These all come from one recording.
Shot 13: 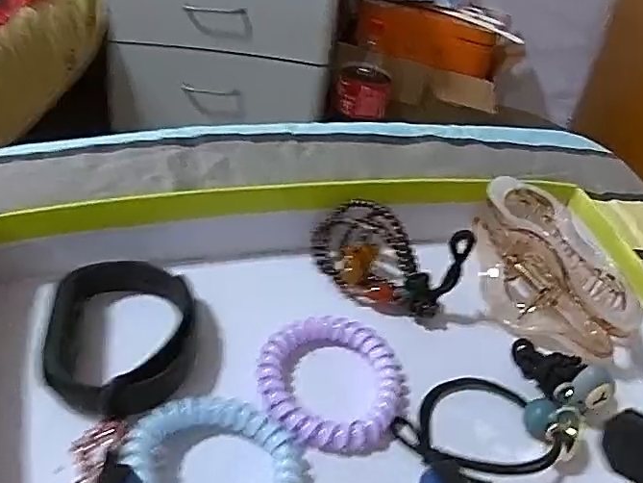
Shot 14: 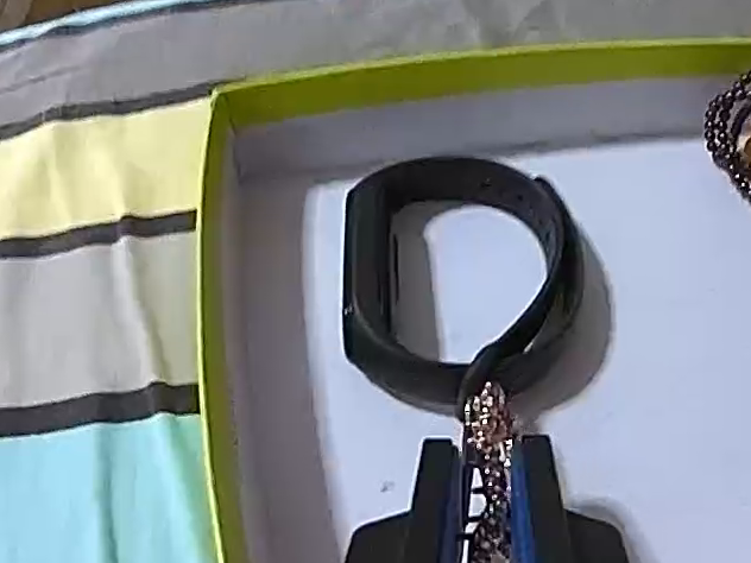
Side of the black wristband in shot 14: right.
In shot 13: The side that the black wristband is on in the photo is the left.
